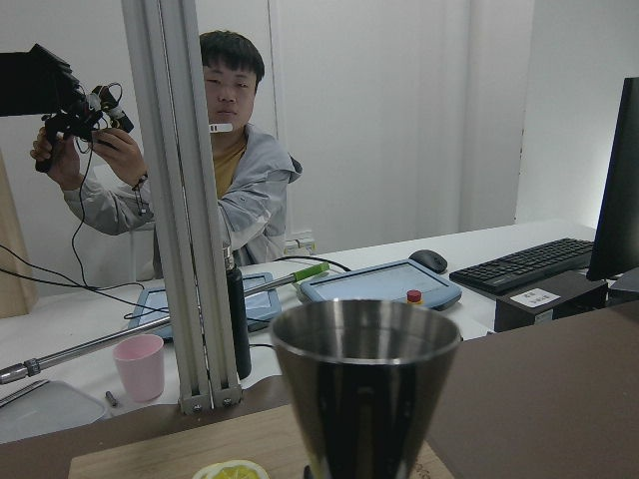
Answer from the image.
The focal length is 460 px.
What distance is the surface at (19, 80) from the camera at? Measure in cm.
about 90.1 cm
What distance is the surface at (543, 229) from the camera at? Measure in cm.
about 143.1 cm
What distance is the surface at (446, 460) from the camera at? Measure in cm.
about 44.8 cm
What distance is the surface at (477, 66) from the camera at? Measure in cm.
about 226.2 cm
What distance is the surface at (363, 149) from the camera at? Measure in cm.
about 259.8 cm
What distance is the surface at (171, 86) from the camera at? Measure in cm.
about 42.2 cm
